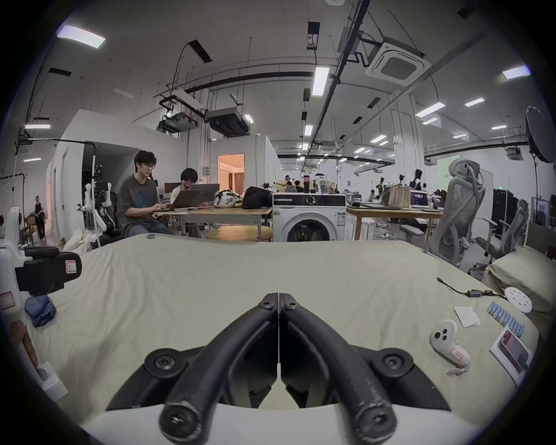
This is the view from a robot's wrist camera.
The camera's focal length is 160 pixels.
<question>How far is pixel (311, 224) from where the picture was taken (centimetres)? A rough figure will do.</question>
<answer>That's 131cm.</answer>
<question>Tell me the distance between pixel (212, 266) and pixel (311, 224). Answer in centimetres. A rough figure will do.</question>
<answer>Approximately 89cm.</answer>
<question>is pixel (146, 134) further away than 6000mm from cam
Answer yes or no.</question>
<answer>no</answer>
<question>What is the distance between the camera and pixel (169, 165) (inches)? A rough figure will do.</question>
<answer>Roughly 182in.</answer>
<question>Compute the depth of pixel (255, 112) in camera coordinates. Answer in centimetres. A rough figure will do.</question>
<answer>The camera is 652cm from pixel (255, 112).</answer>
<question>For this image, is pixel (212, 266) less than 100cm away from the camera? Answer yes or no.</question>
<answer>yes</answer>
